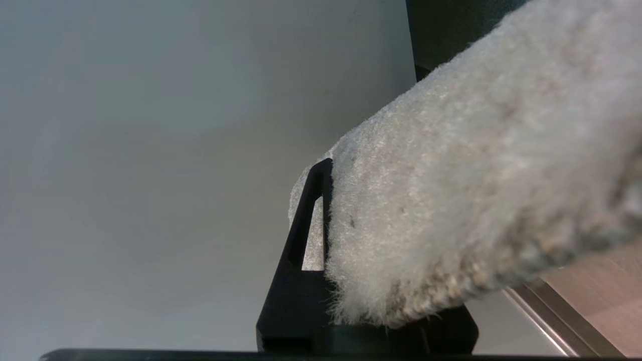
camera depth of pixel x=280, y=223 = 0.289 meters.
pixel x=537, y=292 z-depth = 0.616 meters.
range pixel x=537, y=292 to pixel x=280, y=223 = 0.583 meters.
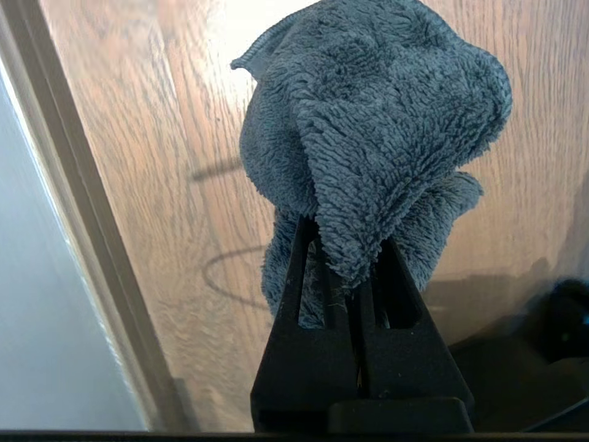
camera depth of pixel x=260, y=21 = 0.418 meters.
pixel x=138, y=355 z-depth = 0.534 meters.
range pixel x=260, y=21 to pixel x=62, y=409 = 0.457 meters.
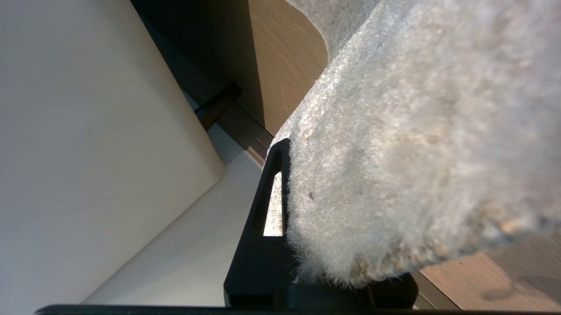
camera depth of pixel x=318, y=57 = 0.333 meters.
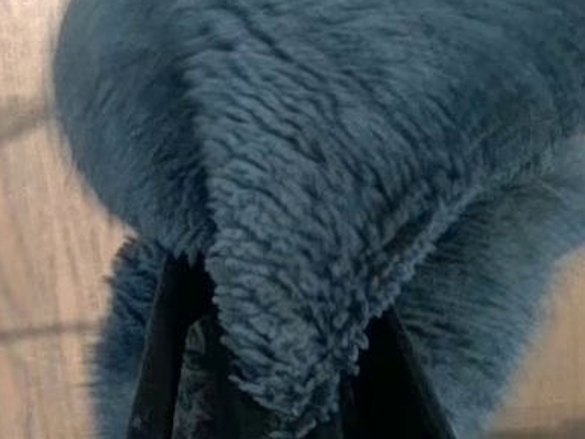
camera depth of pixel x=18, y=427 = 0.524 meters.
